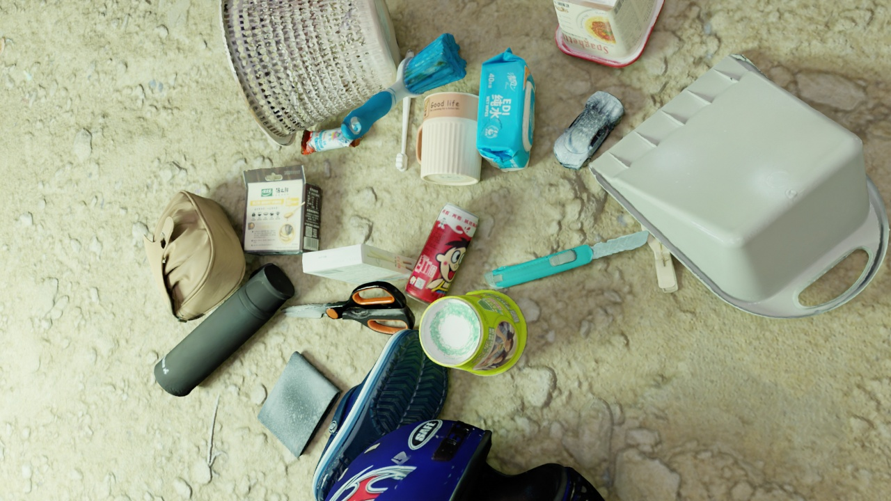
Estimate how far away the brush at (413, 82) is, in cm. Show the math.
Opposite edges: (340, 128), (461, 57)
Actual size parallel to the image plane ≈ 16.9 cm
Size in pixels = √((461 - 340)² + (128 - 57)²) = 140 px
Focal length ≈ 640 px
Depth = focal length · actual size / size in pixels = 640 · 16.9 / 140 = 77.3 cm
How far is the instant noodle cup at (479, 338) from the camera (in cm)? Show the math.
Opposite edges: (418, 332), (526, 332)
Actual size parallel to the image plane ≈ 13.1 cm
Size in pixels = 526 - 418 = 108 px
Depth = focal length · actual size / size in pixels = 640 · 13.1 / 108 = 77.6 cm
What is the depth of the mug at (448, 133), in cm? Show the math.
Opposite edges: (448, 92), (448, 185)
Actual size parallel to the image plane ≈ 12.5 cm
Size in pixels = 185 - 92 = 93 px
Depth = focal length · actual size / size in pixels = 640 · 12.5 / 93 = 86.0 cm
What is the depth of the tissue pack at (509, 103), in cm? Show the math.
Opposite edges: (510, 48), (503, 170)
Actual size parallel to the image plane ≈ 15.5 cm
Size in pixels = √((510 - 503)² + (170 - 48)²) = 122 px
Depth = focal length · actual size / size in pixels = 640 · 15.5 / 122 = 81.3 cm
